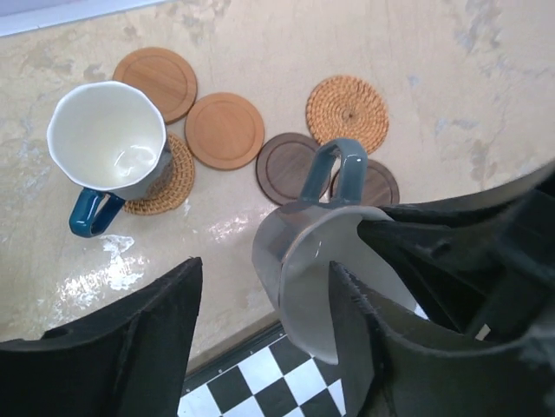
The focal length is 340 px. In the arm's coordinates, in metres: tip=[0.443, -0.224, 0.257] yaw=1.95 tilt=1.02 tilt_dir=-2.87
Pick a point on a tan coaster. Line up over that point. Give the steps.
Tan coaster: pixel (345, 108)
Spot straight below the gripper: (235, 268)
Offset right in the image: about 0.130 m
Offset up in the image: about 0.197 m
Image right, in the arm's axes = (cos(yaw), sin(yaw)) = (cos(1.95), sin(1.95)) = (-0.370, 0.929)
Image up, in the arm's axes = (-sin(yaw), cos(yaw)) = (-0.929, -0.370)
Move = offset right * image right + offset up * image up = 0.130 * (-0.370, 0.929) + 0.197 * (-0.929, -0.370) = (-0.231, 0.048) m
Target = tip + move = (0.443, -0.224) + (-0.231, 0.048) = (0.212, -0.176) m
Length of the move = sqrt((-0.231)^2 + 0.048^2) = 0.236 m
Lined up before moving (within 0.02 m)? 0.236 >= 0.02, so no
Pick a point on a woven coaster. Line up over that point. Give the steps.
Woven coaster: pixel (176, 191)
Spot straight below the gripper: (235, 268)
Offset right in the image: about -0.066 m
Offset up in the image: about 0.082 m
Image right, in the arm's axes = (cos(yaw), sin(yaw)) = (cos(1.95), sin(1.95)) = (-0.370, 0.929)
Image up, in the arm's axes = (-sin(yaw), cos(yaw)) = (-0.929, -0.370)
Move = offset right * image right + offset up * image up = -0.066 * (-0.370, 0.929) + 0.082 * (-0.929, -0.370) = (-0.052, -0.092) m
Target = tip + move = (0.443, -0.224) + (-0.052, -0.092) = (0.391, -0.316) m
Length of the move = sqrt((-0.052)^2 + (-0.092)^2) = 0.106 m
Lined up before moving (within 0.02 m)? 0.106 >= 0.02, so no
